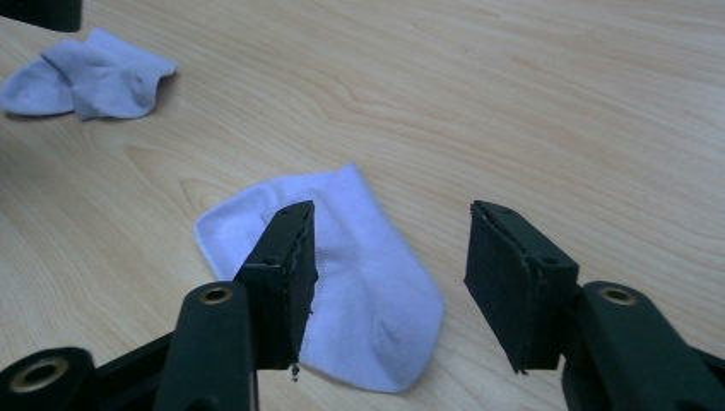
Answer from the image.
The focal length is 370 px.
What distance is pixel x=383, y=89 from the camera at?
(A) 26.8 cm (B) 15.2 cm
A
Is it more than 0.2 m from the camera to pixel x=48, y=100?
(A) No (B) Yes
B
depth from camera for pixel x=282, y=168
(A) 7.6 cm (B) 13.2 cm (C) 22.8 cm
C
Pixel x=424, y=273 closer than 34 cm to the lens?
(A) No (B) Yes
B
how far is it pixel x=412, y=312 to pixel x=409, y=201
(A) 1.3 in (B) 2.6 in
B
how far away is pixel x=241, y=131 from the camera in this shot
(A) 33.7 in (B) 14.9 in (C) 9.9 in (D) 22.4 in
C
